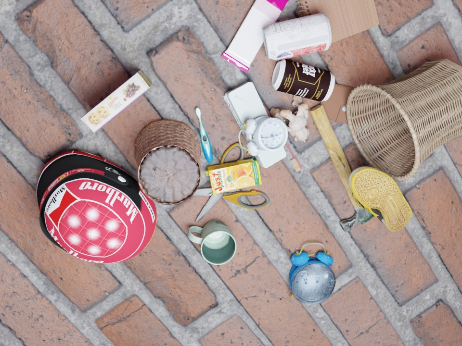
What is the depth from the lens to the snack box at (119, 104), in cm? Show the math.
Opposite edges: (87, 125), (147, 77)
Actual span across the line of sight: about 16.0 cm
Span in pixels = sqrt((147 - 87)^2 + (125 - 77)^2) = 77 px
Focal length: about 440 px
Depth = focal length * actual span / span in pixels = 440 * 16.0 / 77 = 91.4 cm
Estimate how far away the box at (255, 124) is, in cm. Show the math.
Opposite edges: (241, 85), (278, 161)
Actual span across the line of sight: about 19.6 cm
Span in pixels = sqrt((278 - 241)^2 + (161 - 85)^2) = 85 px
Depth = focal length * actual span / span in pixels = 440 * 19.6 / 85 = 101.5 cm
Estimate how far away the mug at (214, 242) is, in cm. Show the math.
Opposite edges: (192, 225), (221, 264)
Actual span across the line of sight: about 11.7 cm
Span in pixels = sqrt((221 - 192)^2 + (264 - 225)^2) = 49 px
Depth = focal length * actual span / span in pixels = 440 * 11.7 / 49 = 105.1 cm
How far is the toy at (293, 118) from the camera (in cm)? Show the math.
Opposite edges: (294, 95), (294, 140)
Actual span across the line of sight: about 10.5 cm
Span in pixels = 140 - 95 = 45 px
Depth = focal length * actual span / span in pixels = 440 * 10.5 / 45 = 102.7 cm
